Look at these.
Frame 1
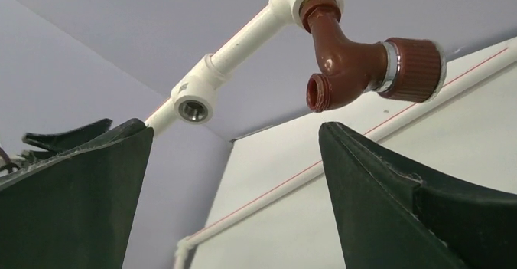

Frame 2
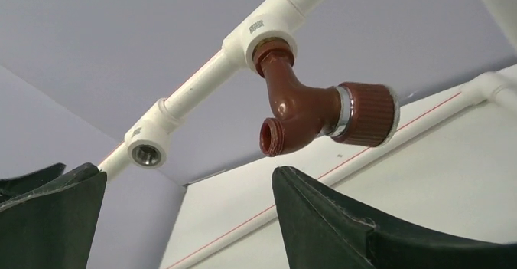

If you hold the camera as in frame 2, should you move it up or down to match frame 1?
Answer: down
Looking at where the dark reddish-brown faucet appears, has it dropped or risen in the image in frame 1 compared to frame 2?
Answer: risen
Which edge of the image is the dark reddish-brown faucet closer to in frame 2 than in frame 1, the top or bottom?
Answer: bottom
